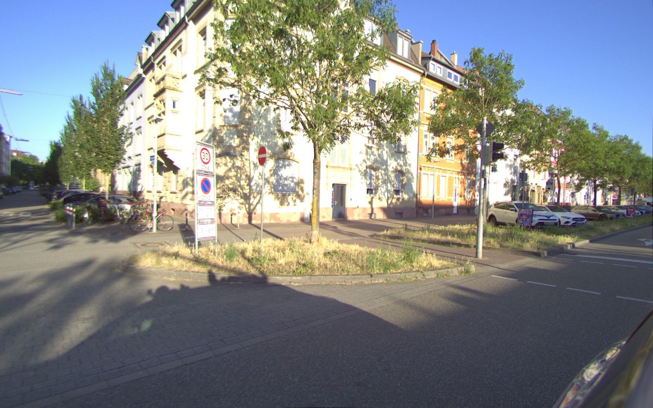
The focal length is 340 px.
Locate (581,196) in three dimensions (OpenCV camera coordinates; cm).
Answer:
(4816, -64, 6272)

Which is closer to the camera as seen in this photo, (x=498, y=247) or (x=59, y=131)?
(x=498, y=247)

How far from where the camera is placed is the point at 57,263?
27.0ft

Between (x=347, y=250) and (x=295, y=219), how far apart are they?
1181 centimetres

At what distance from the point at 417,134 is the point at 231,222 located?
58.5 ft

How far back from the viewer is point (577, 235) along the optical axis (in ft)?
46.3

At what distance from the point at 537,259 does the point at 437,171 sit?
22.1 meters

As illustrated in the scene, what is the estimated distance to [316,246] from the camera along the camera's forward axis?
9.39m

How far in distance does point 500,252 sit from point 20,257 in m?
13.1

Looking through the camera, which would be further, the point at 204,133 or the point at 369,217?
the point at 369,217

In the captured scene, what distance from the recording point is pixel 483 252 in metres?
10.1

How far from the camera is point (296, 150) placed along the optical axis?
2026 centimetres

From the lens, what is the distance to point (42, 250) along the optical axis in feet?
30.6

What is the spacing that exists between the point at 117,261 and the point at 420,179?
81.1 ft

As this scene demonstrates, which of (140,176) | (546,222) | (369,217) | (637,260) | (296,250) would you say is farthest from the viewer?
(140,176)

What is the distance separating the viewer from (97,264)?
8005mm

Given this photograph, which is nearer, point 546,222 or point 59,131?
point 546,222

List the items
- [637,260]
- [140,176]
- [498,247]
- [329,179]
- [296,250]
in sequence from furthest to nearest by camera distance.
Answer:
1. [140,176]
2. [329,179]
3. [498,247]
4. [637,260]
5. [296,250]

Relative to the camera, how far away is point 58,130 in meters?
27.1

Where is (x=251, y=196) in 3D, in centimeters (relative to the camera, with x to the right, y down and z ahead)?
(-385, -22, 1845)

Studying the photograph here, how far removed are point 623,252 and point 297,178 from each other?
1516 centimetres

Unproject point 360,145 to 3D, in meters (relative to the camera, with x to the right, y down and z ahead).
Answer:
(2.70, -3.75, 23.88)

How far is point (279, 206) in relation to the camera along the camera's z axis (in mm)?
19642
